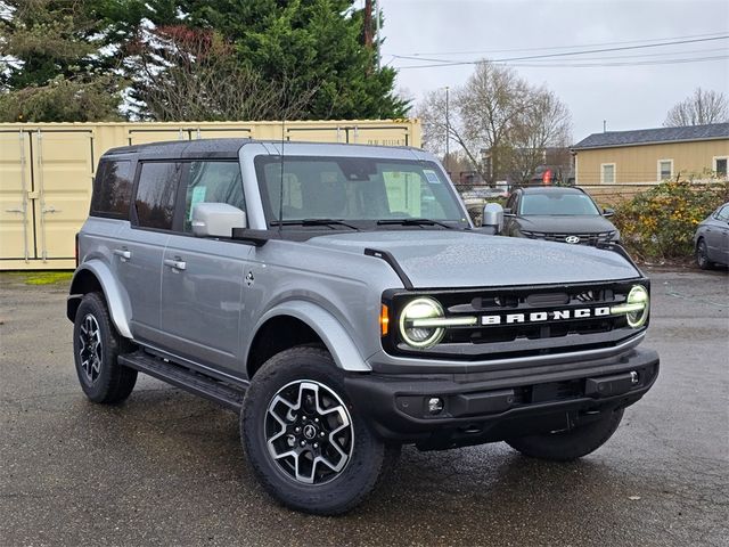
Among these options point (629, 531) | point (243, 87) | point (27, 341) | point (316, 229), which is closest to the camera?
point (629, 531)

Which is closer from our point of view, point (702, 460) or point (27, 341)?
point (702, 460)

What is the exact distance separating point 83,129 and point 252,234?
11.8 m

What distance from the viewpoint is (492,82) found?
192ft

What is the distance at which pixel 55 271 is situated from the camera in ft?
51.1

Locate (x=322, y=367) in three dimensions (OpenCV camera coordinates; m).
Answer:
(-0.20, 0.46, 3.91)

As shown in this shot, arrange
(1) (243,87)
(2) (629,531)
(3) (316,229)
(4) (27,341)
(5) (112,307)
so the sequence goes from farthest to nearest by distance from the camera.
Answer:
1. (1) (243,87)
2. (4) (27,341)
3. (5) (112,307)
4. (3) (316,229)
5. (2) (629,531)

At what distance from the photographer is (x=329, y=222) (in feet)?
15.9

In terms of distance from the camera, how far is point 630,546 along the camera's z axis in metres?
3.74

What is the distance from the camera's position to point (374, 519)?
4020mm

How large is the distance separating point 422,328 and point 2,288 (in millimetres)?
11841

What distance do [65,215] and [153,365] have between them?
1085 centimetres

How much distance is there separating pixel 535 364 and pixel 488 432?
1.30ft

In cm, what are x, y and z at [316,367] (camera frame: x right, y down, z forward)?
(-24, 46, 393)

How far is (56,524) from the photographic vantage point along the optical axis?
13.0 ft

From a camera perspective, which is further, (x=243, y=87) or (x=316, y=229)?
(x=243, y=87)

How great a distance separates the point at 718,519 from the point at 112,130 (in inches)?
524

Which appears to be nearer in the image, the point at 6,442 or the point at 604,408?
the point at 604,408

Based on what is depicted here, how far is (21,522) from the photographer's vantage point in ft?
13.1

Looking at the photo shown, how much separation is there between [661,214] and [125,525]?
16.5 metres

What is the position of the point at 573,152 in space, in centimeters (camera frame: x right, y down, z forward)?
(1260, -731, 4866)

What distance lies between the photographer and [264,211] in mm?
4688

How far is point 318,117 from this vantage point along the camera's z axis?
77.7 feet
